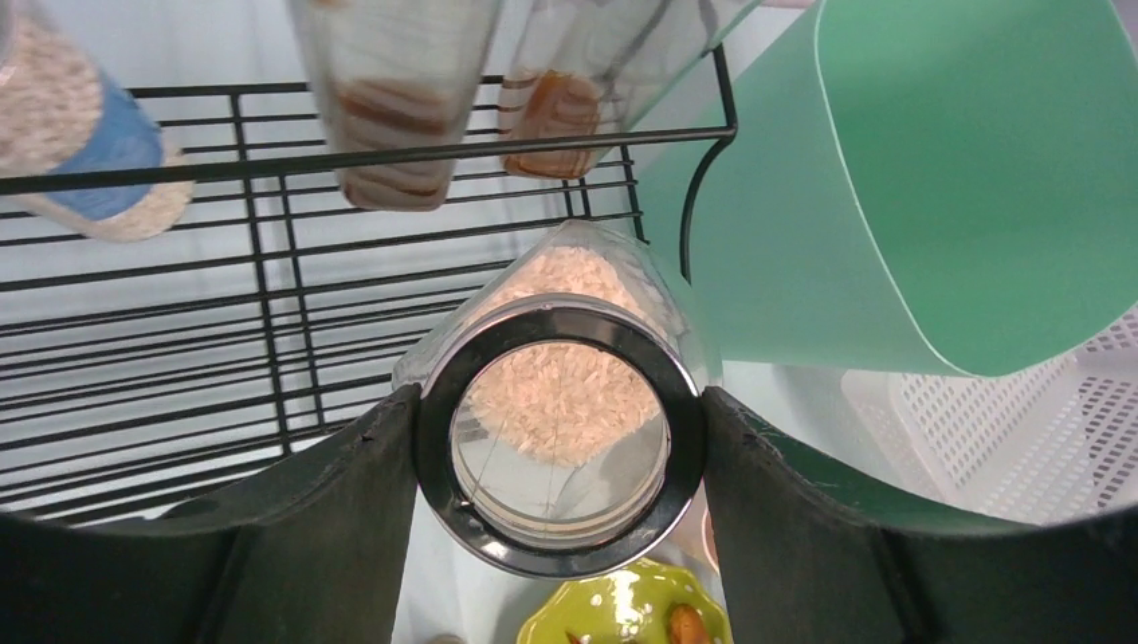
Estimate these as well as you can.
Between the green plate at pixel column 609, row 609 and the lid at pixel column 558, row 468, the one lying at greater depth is the green plate.
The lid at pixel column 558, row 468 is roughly 7 cm across.
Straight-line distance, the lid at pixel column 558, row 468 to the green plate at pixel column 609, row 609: 38 cm.
